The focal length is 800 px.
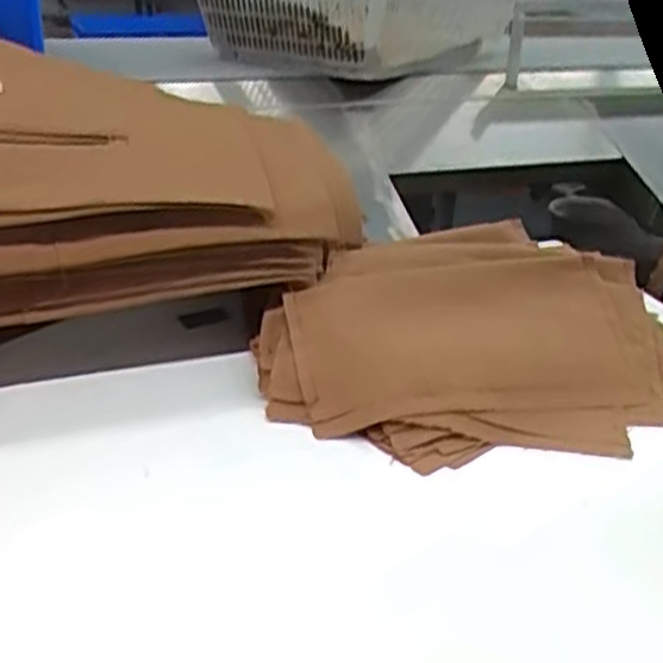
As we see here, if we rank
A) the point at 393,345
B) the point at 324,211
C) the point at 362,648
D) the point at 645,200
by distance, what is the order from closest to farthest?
1. the point at 362,648
2. the point at 393,345
3. the point at 324,211
4. the point at 645,200

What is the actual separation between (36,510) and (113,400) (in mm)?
84

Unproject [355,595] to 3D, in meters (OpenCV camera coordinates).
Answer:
(0.012, 0.138, 0.420)

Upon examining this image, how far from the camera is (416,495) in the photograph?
422 mm

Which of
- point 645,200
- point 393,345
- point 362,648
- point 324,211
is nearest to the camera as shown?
point 362,648

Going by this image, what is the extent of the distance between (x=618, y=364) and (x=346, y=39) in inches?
25.05

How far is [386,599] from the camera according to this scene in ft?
1.376

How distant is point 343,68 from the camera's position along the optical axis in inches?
39.13

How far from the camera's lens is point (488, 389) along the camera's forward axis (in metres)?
0.451

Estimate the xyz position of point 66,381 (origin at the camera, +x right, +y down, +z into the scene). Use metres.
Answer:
(-0.159, 0.030, 0.478)

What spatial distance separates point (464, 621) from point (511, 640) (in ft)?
0.084

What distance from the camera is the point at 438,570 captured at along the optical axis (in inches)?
16.68

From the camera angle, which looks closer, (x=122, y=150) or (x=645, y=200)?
(x=122, y=150)

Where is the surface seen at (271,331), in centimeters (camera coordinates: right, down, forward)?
(-3.7, 0.0, 49.1)

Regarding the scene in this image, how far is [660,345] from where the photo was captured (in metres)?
0.504

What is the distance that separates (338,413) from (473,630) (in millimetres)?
134

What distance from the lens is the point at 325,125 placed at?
0.998 meters

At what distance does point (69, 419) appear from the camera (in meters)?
0.442

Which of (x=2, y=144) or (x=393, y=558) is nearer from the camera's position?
(x=393, y=558)

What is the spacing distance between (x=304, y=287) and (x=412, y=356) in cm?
9.7

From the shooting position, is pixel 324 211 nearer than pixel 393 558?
No

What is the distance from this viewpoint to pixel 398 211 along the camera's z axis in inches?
34.72

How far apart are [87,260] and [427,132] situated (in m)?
0.735
